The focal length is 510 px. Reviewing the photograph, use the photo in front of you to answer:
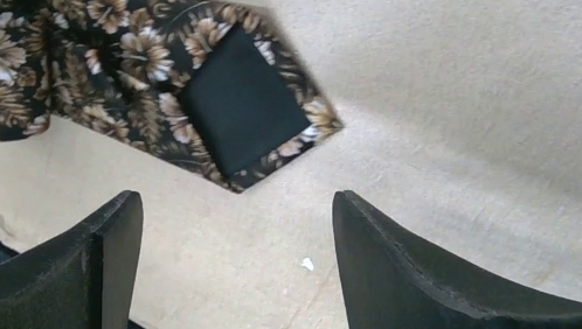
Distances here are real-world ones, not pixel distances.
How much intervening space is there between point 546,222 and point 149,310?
0.211 metres

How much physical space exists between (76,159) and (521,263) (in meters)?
0.215

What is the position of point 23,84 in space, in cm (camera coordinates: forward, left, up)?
(22.0, 12.2, 3.7)

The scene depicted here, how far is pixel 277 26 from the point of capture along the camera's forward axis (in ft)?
0.610

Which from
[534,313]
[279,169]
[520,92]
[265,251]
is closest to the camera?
[534,313]

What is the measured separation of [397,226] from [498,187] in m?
0.073

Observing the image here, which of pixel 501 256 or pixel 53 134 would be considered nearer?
pixel 501 256

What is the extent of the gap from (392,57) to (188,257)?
145mm

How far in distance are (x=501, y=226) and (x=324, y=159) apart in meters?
0.066

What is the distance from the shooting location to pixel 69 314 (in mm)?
84

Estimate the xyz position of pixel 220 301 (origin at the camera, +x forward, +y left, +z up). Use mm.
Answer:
(257, 37, -70)

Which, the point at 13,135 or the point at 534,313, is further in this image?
the point at 13,135

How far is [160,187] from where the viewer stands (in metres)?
0.245

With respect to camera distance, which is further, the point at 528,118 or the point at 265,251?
the point at 265,251

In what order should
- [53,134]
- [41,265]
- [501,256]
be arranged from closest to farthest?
1. [41,265]
2. [501,256]
3. [53,134]

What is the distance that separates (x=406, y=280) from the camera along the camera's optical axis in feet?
0.286

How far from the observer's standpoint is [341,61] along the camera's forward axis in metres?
0.181

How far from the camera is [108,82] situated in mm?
221

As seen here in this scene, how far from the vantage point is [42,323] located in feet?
0.239

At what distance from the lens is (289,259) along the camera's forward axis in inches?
8.90

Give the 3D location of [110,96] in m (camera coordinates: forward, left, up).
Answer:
(0.224, 0.083, 0.031)

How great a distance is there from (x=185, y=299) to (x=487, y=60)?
19.1 centimetres

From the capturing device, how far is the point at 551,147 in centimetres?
16.2
